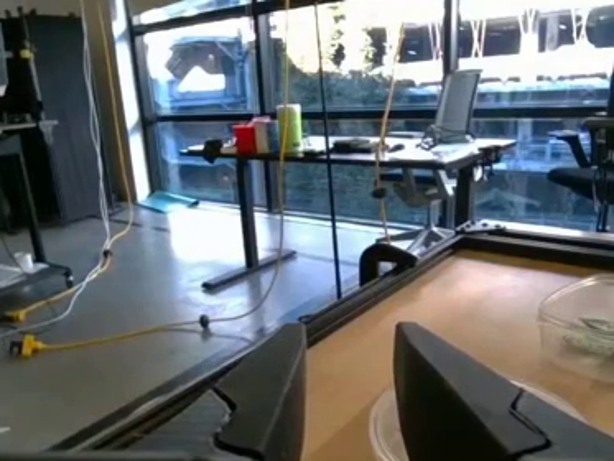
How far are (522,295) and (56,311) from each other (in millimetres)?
2827

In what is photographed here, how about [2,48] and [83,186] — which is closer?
[2,48]

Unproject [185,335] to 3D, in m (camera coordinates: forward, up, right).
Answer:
(2.545, -0.506, -0.588)

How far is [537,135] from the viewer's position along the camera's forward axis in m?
3.147

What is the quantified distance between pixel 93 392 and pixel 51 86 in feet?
9.596

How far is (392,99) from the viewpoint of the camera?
11.875 feet

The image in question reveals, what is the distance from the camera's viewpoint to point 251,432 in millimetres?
62

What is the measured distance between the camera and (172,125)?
4939 millimetres

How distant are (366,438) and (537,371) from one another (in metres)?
0.179

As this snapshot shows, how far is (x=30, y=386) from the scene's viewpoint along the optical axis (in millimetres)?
2143

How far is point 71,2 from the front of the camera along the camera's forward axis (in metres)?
4.483

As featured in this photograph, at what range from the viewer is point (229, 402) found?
0.233ft

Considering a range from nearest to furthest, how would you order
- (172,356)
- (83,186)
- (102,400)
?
(102,400)
(172,356)
(83,186)

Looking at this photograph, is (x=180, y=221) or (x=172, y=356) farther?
(x=180, y=221)

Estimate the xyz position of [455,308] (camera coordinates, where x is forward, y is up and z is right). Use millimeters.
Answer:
(594, -88, 166)

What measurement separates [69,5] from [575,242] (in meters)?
4.783

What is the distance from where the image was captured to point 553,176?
9.739ft

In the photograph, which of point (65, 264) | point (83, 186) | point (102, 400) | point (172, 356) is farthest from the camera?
point (83, 186)

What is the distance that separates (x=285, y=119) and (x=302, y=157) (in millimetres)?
242

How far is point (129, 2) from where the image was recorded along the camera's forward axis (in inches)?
187.02

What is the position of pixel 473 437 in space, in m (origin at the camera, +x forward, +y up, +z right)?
(0.069, -0.028, 0.022)

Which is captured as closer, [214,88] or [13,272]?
[13,272]

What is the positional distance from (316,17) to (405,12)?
23.78 inches
